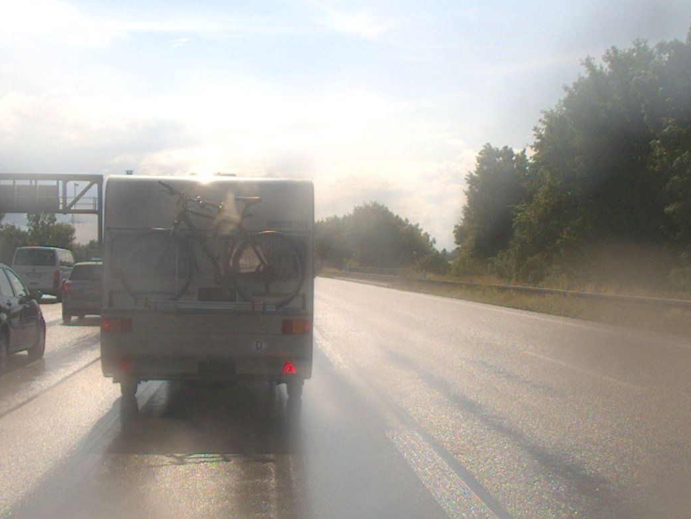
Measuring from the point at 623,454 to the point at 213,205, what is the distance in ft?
14.3

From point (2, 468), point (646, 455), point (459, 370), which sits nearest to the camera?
point (2, 468)

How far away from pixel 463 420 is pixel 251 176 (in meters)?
3.16

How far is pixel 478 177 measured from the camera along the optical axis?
6801cm

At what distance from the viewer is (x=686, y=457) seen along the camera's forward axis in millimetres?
8955

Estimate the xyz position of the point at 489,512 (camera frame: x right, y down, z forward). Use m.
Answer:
(0.89, 1.48, 6.70)

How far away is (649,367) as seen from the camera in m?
16.8

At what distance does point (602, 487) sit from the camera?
7676 millimetres

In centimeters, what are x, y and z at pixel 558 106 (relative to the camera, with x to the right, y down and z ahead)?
(934, -640, 4787)

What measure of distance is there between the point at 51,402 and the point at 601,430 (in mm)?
5757

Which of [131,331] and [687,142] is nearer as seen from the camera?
[131,331]

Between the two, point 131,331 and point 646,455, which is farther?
point 131,331

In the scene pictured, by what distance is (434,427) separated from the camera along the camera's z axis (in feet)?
33.7

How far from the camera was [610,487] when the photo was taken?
765 centimetres

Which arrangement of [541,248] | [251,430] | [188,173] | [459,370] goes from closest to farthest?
[251,430] → [188,173] → [459,370] → [541,248]

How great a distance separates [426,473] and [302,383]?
3.01 metres

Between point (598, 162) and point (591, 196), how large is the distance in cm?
450

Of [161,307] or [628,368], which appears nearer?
[161,307]

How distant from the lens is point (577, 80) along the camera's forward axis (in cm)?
4511

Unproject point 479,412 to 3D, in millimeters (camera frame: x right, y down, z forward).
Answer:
(1416, 1547, 11516)

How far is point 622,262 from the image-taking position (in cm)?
4087

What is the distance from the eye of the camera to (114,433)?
34.2 ft

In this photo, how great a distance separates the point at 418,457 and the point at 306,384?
2.66 meters
